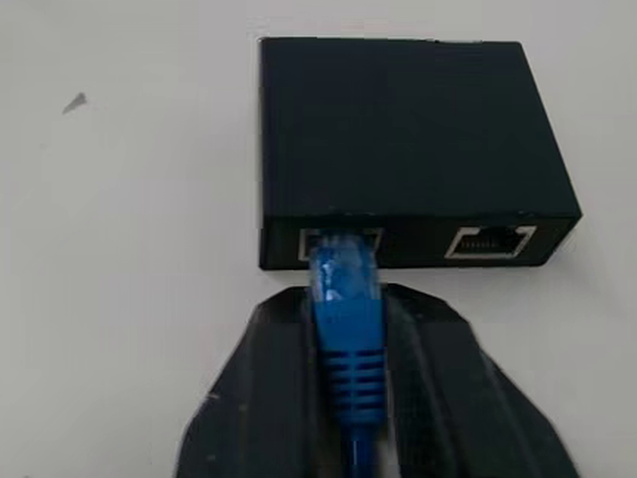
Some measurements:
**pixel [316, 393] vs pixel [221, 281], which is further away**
Pixel [221, 281].

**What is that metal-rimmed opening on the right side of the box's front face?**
It is an empty Ethernet port.

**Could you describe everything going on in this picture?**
Dark gripper fingers hold a blue network cable by its connector, right at the left port of a black box. The box has a second, empty port on the right and sits on a plain, pale surface. A small grey mark shows on the surface toward the upper left.

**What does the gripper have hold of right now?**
A blue Ethernet cable's plug

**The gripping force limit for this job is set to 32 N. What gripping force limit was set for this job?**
The gripping force limit is 32 N.

